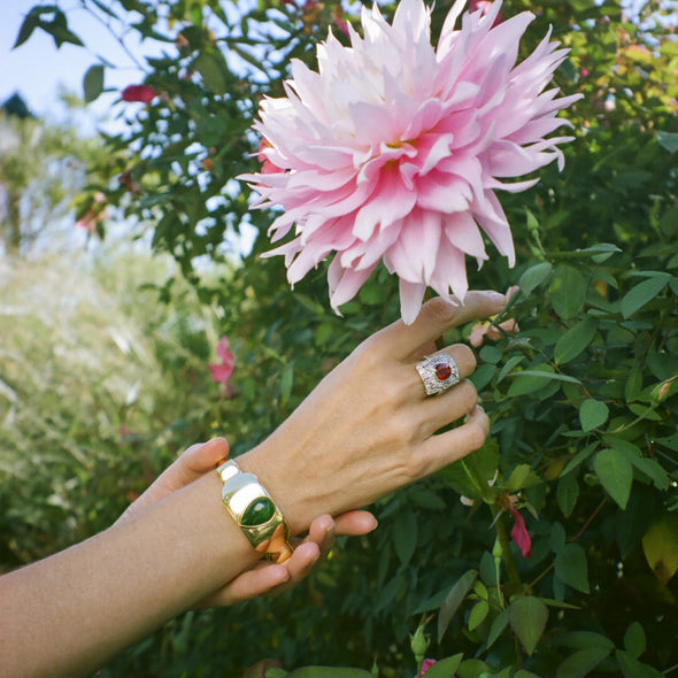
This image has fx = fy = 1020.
- Answer this for the image: the gold cuff bracelet located at 254,513 closer to the camera than the surface at 406,46?
A. Yes
B. No
- B
- How far from the camera would you say the green leaf located at 455,600 is?
A. 21.4 inches
B. 136.9 inches
C. 39.7 inches
D. 73.7 inches
- A
- Please estimate how far the gold cuff bracelet located at 254,513 lies from the green leaf located at 455,600.
A. 4.7 inches
B. 2.1 inches
- A
- At what distance from the camera does the statuette ring with red stone located at 438,372 appear?
A. 7.1 inches
B. 4.1 inches
C. 12.3 inches
D. 21.4 inches
- D
- Distance of the surface at 366,128 from the lens?
A. 17.9 inches
B. 4.4 inches
C. 2.2 inches
D. 8.9 inches
- A
